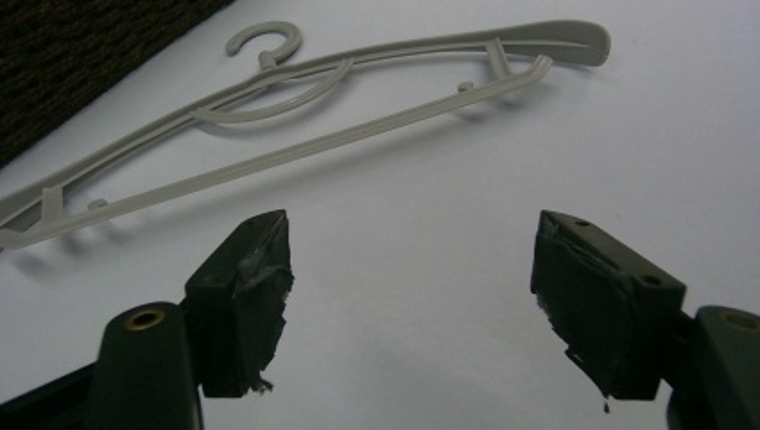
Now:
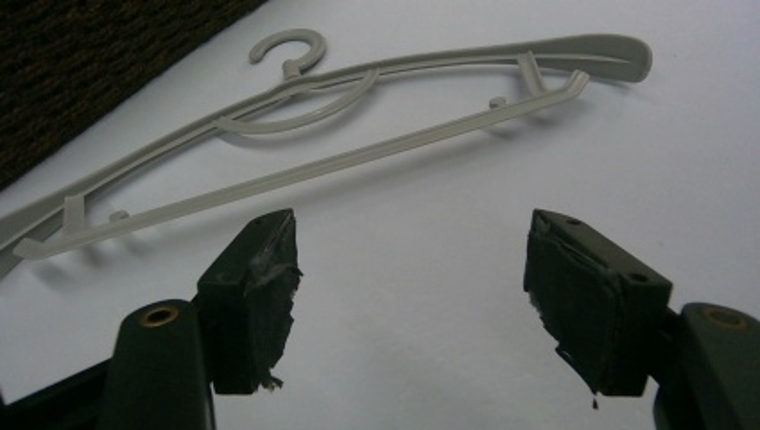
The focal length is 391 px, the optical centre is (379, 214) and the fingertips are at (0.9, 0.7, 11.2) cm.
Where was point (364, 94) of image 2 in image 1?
[338, 83]
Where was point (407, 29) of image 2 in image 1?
[381, 20]
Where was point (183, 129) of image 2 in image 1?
[160, 121]
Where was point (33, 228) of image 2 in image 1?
[12, 219]
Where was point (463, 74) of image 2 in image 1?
[434, 61]
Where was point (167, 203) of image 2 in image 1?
[146, 192]
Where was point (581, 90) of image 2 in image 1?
[545, 74]
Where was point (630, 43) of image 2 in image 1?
[590, 29]
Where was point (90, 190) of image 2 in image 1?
[68, 182]
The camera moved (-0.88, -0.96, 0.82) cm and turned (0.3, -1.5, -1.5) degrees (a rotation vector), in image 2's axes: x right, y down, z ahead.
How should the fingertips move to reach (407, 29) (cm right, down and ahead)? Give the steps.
Same point in image 1: (381, 20)
Lens distortion: small
With the camera's turn undone = (381, 20) rotated by (-0.3, 1.5, 1.5) degrees = (396, 23)
Parallax in x = 396 - 407 = -11 px
Pixels from centre = 396 - 379 = 17 px
Depth = (focal length * move right - pixels from centre * move ahead) / parallax = (391 * (-0.88) - 17 * 0.82) / (-11) = (-344.08 - 13.94) / (-11) = -358.02 / (-11) = 32.5 cm
Right of the camera = (x - centre x) * depth / focal length = (407 - 379) * 32.5 / 391 = 2.3 cm
Down from the camera = (y - centre y) * depth / focal length = (29 - 214) * 32.5 / 391 = -15.4 cm
From the fingertips = (right, down, depth) - fingertips = (2.3, -15.4, 32.5) - (0.9, 0.7, 11.2) = (1.4, -16.1, 21.3) cm
Would closing now pinch that exact spot? no
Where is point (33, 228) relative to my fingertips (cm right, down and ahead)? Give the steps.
Same point in image 1: (12, 219)
Lens distortion: small
With the camera's turn undone = (12, 219) rotated by (-0.3, 1.5, 1.5) degrees = (31, 212)
Parallax in y = 212 - 228 = -16 px
Pixels from centre = 212 - 214 = -2 px
Depth = (focal length * move down - pixels from centre * move ahead) / parallax = (391 * (-0.96) - (-2) * 0.82) / (-16) = (-375.36 - (-1.64)) / (-16) = -373.72 / (-16) = 23.4 cm
Right of the camera ≈ -21.0 cm
Down from the camera ≈ 0.8 cm
From the fingertips = (right, down, depth) - fingertips = (-21.0, 0.8, 23.4) - (0.9, 0.7, 11.2) = (-21.9, 0.1, 12.2) cm
Would closing now pinch that exact spot? no
